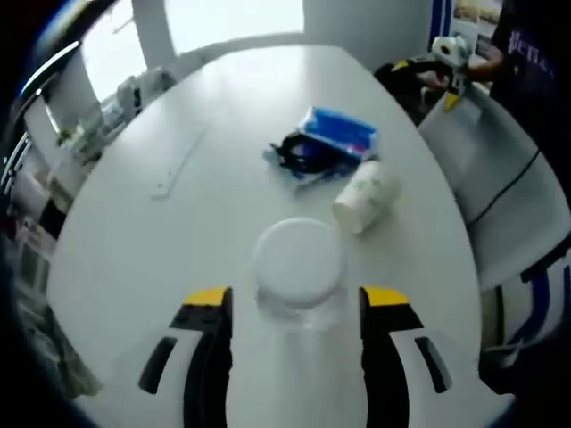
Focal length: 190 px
**Question:** Where along the depth axis is the point at (272, 183), counting from the camera? A rough figure will do.
**Answer:** 31 centimetres.

**Question:** If you measured straight from the paper cup near (366, 196) to the black strap near (299, 157) with a ruler, what would you get? A rough figure will do.
**Answer:** 14 centimetres.

**Question:** In the actual world, the round white table near (179, 250) is how far from the long white strip near (182, 161)? A rough figure will do.
**Answer:** 22 centimetres.

**Question:** Depth of the blue packet near (339, 134) from the viewer? A rough figure will do.
**Answer:** 31 centimetres.

**Question:** Is the separation between the long white strip near (182, 161) and the camera under 10 centimetres?
**Answer:** No.

**Question:** Identify the one closer to the camera: the point at (168, 70) or the paper cup near (366, 196).
**Answer:** The paper cup near (366, 196).

**Question:** Can you tell how far the point at (383, 332) is from the camera? A rough figure will do.
**Answer:** 6 centimetres.

